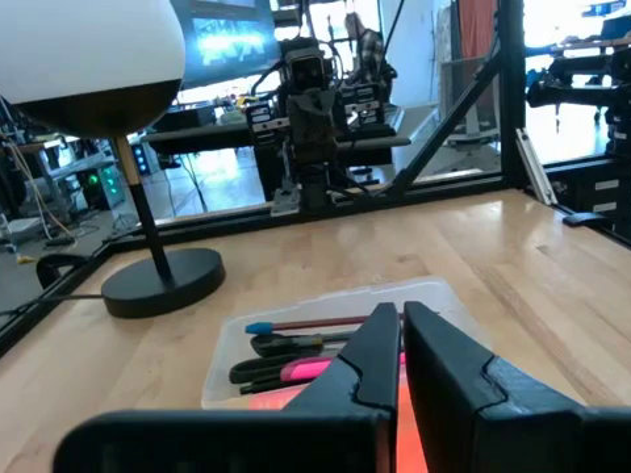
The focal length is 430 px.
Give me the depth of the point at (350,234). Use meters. 0.664
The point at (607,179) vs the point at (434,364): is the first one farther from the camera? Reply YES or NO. YES
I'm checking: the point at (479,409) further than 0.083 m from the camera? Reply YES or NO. NO
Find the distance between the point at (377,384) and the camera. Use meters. 0.064
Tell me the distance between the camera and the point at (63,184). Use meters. 4.138
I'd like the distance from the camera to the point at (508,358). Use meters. 0.336
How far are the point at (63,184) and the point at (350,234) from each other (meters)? 4.226
